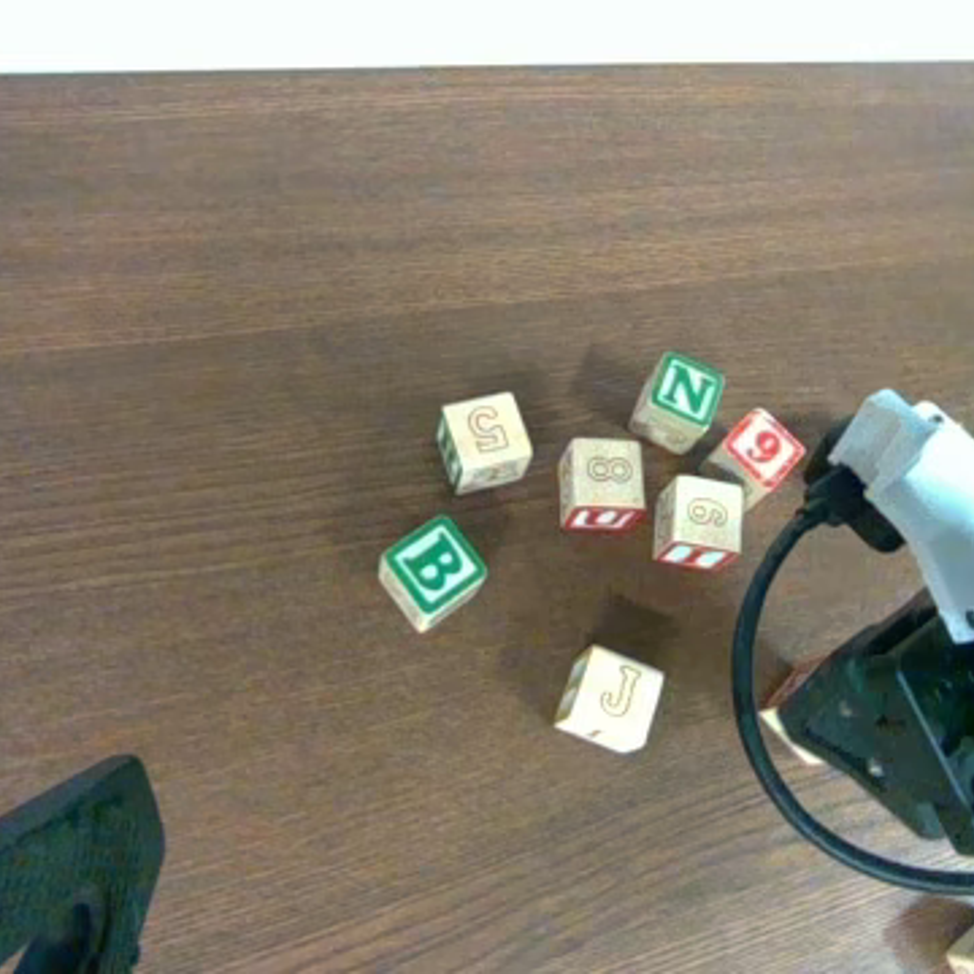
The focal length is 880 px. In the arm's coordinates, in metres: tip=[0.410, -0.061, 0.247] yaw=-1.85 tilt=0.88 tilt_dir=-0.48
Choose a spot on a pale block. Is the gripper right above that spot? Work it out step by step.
Pale block: at (612, 691)
Going straight down, the gripper lands at: (428, 844)
Error right in the picture ≈ 0.063 m
Error up in the picture ≈ 0.055 m
Picture right, in the arm's axes = (cos(yaw), sin(yaw)) = (cos(-1.85), sin(-1.85)) = (-0.276, -0.961)
Picture up, in the arm's axes = (-sin(yaw), cos(yaw)) = (0.961, -0.276)
Move = error right × picture right + error up × picture up = 0.063 × (-0.276, -0.961) + 0.055 × (0.961, -0.276) = (0.035, -0.076) m
New position = tip + move = (0.410, -0.061) + (0.035, -0.076) = (0.445, -0.137) m
Distance to move = √(0.035² + (-0.076)²) = 0.084 m
Lined up (within 0.02 m)? 0.084 ≥ 0.02, so no
